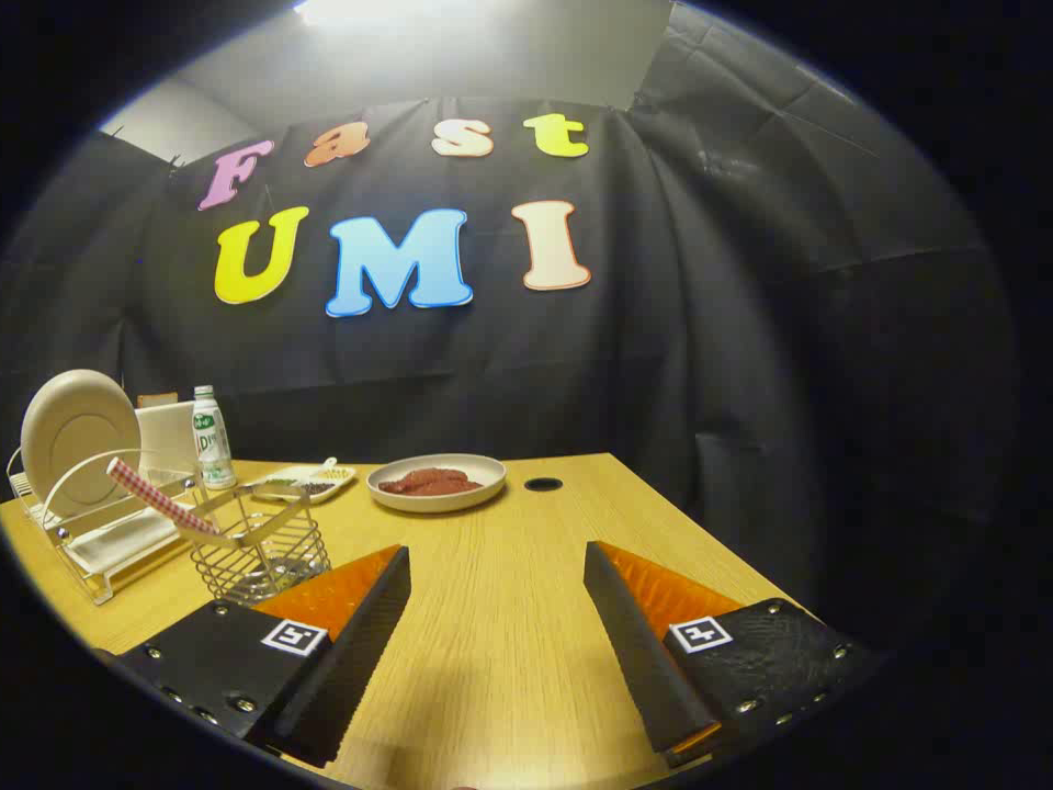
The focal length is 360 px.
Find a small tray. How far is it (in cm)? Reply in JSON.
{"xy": [330, 473], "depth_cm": 50.4}
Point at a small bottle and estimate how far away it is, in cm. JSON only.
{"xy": [208, 424], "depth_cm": 42.6}
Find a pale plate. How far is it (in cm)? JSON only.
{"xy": [480, 467], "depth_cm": 49.2}
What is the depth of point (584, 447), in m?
0.789
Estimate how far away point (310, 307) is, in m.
0.733
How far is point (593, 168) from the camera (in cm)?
79.4
